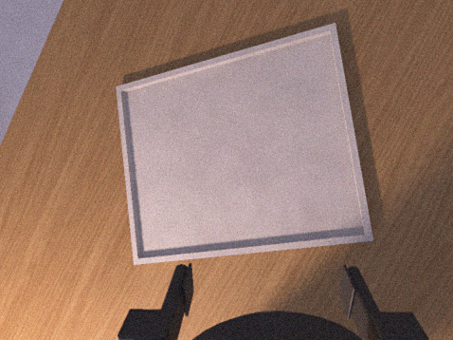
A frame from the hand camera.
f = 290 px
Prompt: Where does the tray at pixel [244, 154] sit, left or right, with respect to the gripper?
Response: left

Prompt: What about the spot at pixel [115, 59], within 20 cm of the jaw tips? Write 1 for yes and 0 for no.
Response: 0

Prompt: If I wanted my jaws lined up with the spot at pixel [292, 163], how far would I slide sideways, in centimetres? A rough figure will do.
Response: right by 4 cm

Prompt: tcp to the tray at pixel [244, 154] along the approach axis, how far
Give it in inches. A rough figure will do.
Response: 10 in

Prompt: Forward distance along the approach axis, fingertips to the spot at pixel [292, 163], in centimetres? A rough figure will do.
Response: 22 cm

